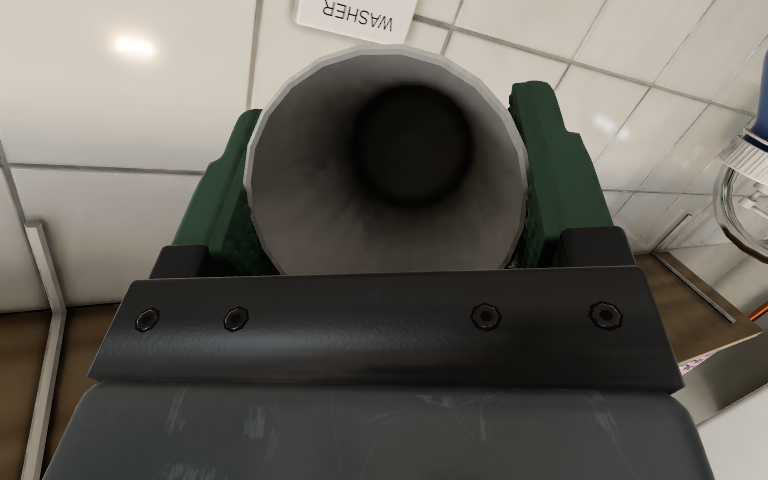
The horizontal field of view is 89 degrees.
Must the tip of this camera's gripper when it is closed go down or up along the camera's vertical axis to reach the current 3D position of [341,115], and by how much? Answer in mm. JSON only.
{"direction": "up", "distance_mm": 18}

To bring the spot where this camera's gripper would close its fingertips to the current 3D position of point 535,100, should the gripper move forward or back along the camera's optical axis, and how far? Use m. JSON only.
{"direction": "back", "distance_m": 0.028}

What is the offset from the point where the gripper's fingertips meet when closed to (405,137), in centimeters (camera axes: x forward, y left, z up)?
(5.9, -0.7, 1.8)

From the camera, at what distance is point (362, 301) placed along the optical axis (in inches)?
2.67

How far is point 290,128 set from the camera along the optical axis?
111 mm

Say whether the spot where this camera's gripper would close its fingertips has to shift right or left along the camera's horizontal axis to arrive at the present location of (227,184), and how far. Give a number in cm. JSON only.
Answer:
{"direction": "left", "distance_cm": 4.3}

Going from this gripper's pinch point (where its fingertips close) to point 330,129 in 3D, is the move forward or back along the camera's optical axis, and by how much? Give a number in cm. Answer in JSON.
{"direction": "forward", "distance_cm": 2.4}

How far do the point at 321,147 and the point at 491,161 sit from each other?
0.063 meters

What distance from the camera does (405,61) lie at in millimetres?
97

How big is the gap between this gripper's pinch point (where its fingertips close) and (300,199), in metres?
0.036

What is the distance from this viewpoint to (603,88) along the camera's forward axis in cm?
44.2

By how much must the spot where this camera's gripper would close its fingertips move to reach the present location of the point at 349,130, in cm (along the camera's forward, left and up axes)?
(5.3, 1.9, 2.0)

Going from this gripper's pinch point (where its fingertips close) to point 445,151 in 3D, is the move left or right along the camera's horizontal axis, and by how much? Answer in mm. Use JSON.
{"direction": "right", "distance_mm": 26}

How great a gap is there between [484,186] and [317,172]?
62mm

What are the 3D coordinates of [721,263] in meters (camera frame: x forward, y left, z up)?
(1.146, -0.988, -0.069)

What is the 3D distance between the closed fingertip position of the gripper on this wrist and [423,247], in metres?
0.042

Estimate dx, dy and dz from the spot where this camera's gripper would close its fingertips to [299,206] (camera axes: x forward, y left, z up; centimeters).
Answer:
(0.1, 3.1, -2.0)

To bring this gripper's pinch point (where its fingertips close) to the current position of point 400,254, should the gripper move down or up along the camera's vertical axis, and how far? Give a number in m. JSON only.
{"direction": "down", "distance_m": 0.036}

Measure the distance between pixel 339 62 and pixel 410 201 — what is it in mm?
114

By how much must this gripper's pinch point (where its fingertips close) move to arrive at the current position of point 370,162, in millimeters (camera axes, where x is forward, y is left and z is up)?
(65, 10, 7)
